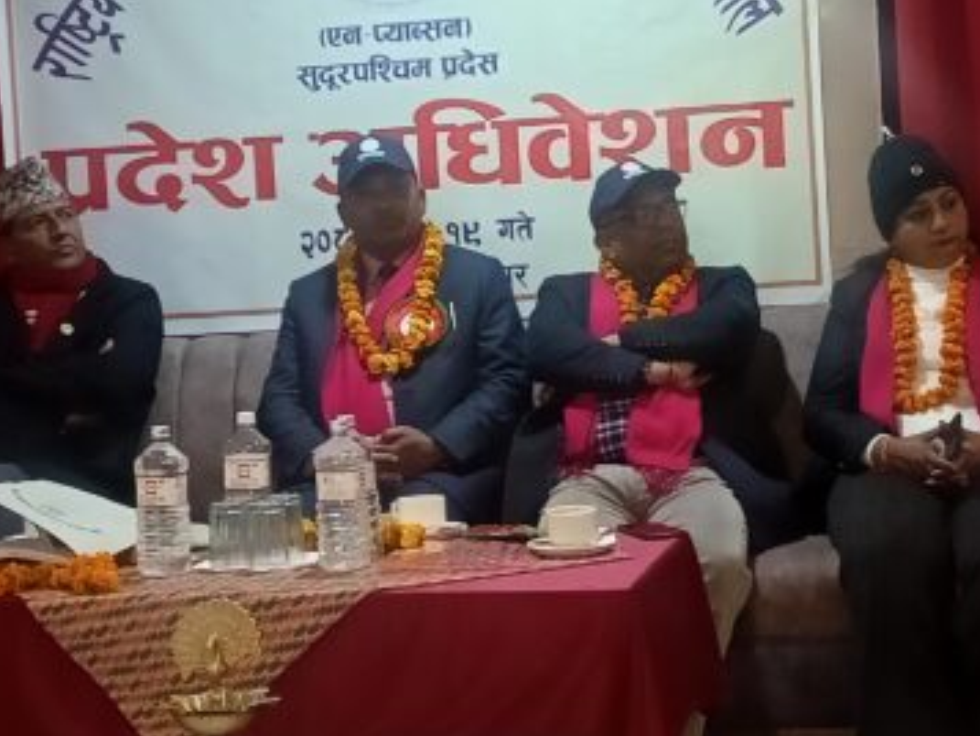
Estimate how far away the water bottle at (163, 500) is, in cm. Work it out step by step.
Edge pixels: (161, 424), (163, 577)
Actual size ≈ 25.3 cm
Size in pixels = √((163 − 161)² + (577 − 424)²) = 153 px
Focal length ≈ 2190 px
Depth = focal length × actual size ÷ size in pixels = 2190 × 25.3 ÷ 153 = 362.1 cm
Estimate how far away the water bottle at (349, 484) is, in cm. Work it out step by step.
Edge pixels: (342, 416), (350, 571)
Actual size ≈ 24.4 cm
Size in pixels = √((350 − 342)² + (571 − 416)²) = 155 px
Depth = focal length × actual size ÷ size in pixels = 2190 × 24.4 ÷ 155 = 344.7 cm
